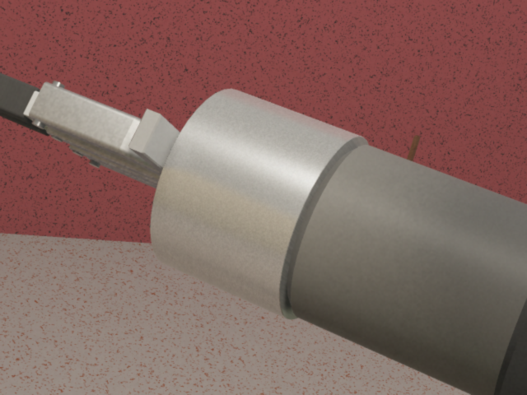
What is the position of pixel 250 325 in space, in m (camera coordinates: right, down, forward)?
(-0.032, 0.319, 2.789)

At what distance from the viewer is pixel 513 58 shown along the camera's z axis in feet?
10.191

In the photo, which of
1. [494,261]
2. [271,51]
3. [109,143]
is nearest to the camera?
[494,261]

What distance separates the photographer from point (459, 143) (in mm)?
3188

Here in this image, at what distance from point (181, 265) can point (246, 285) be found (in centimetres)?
2.7

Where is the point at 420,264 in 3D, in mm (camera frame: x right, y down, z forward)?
(47, 20, 334)

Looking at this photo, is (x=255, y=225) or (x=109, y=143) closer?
(x=255, y=225)

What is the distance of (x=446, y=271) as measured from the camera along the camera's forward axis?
1.088ft

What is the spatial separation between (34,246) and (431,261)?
263.8cm

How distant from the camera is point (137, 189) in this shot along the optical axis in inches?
116.70

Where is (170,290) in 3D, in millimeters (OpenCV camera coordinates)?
(-238, 236, 2852)

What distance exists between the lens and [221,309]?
2823 millimetres

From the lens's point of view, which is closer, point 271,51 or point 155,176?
point 155,176

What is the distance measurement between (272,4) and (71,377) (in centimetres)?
106.1

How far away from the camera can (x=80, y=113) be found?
0.382m

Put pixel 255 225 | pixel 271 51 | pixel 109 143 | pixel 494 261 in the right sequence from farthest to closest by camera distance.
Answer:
pixel 271 51 → pixel 109 143 → pixel 255 225 → pixel 494 261

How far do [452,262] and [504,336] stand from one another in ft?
0.087

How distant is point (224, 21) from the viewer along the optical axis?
2.812 m

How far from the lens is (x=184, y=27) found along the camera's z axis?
9.152 ft

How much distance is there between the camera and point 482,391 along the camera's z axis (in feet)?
1.116

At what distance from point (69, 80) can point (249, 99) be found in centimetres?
244.9

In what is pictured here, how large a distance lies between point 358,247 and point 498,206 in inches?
1.77
